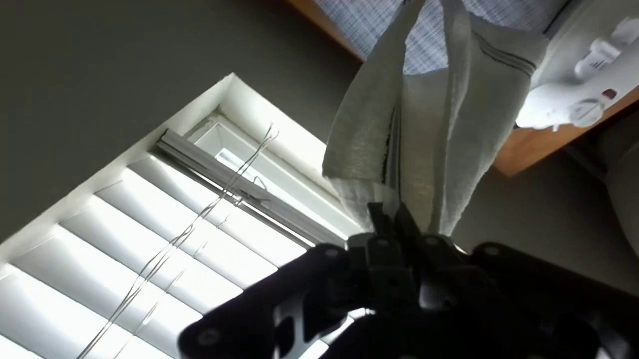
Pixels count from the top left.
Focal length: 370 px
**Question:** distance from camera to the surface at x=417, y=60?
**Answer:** ~52.5 cm

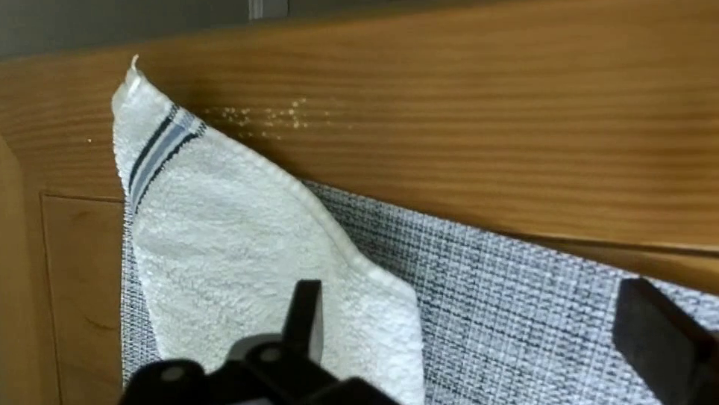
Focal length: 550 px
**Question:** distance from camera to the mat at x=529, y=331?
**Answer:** ~19.0 cm

